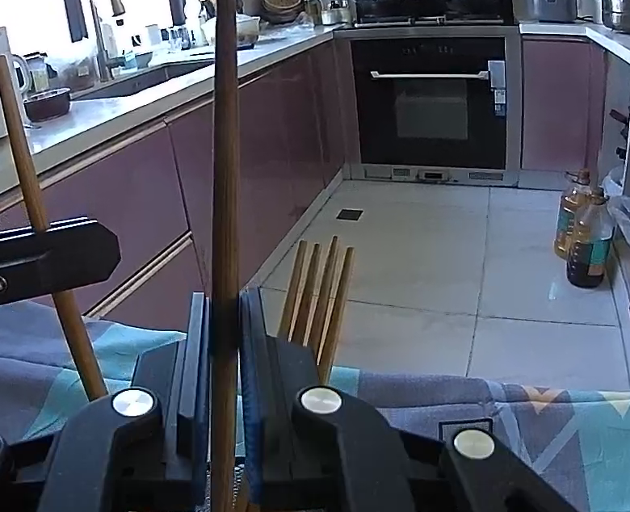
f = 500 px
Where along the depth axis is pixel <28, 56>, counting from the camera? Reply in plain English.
1.30 metres.
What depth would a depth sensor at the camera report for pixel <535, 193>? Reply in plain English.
2.26 metres, roughly.
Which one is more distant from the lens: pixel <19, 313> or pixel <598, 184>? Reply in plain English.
The more distant is pixel <598, 184>.
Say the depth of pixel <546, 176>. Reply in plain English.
Estimated at 2.24 metres.
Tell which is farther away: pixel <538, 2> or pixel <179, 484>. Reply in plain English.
That's pixel <538, 2>.
